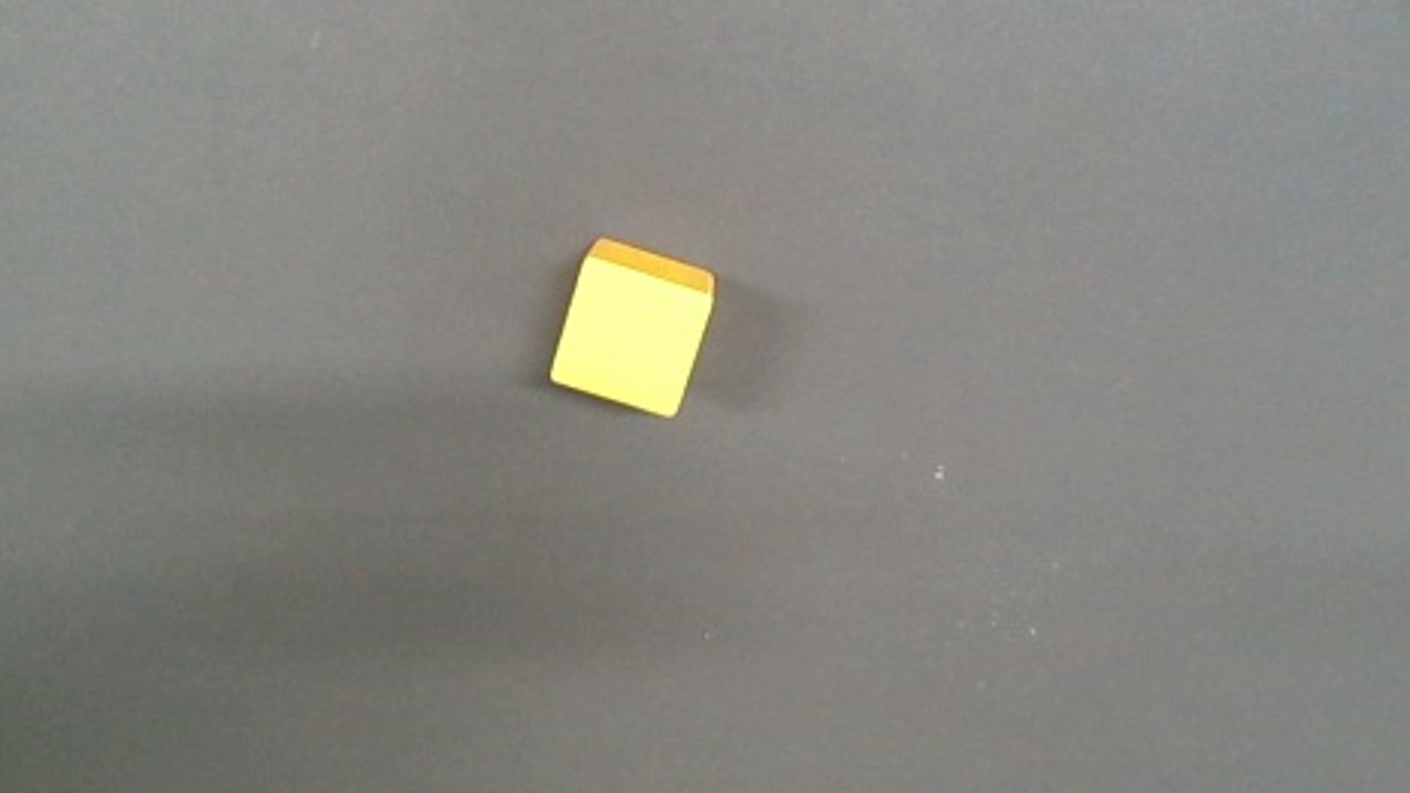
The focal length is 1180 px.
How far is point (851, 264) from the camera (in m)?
0.482
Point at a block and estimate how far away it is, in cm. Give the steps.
Pixel: (630, 325)
Endpoints: (568, 307), (697, 350)
Apparent size = √((697 − 568)² + (350 − 307)²) = 136 px
Actual size ≈ 5.1 cm
Distance = focal length × actual size ÷ apparent size = 1180 × 5.1 ÷ 136 = 44.2 cm
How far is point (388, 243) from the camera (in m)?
0.482
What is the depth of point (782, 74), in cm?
46.1
